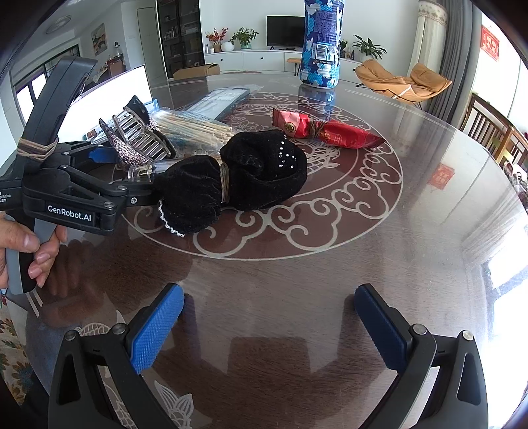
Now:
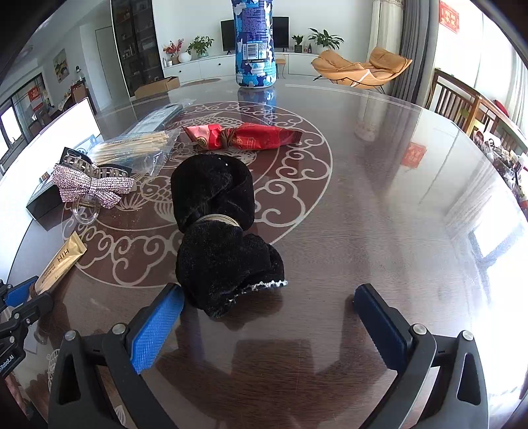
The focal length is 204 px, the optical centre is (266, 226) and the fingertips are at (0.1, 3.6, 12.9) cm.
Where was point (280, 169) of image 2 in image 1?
[363, 168]
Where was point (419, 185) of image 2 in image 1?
[442, 207]
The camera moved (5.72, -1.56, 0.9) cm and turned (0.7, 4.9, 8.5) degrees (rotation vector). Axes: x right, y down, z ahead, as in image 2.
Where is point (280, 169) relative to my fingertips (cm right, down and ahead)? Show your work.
Match in image 1: (363, 168)
Lens distortion: too large to triangulate
Estimated depth ≈ 17.6 cm
Right of the camera ≈ 1.3 cm
Down from the camera ≈ -5.1 cm
From the fingertips = (right, down, depth) - fingertips = (1.3, -5.1, 17.6) - (0.1, 3.6, 12.9) = (1.2, -8.7, 4.7) cm
Between the fingers? no
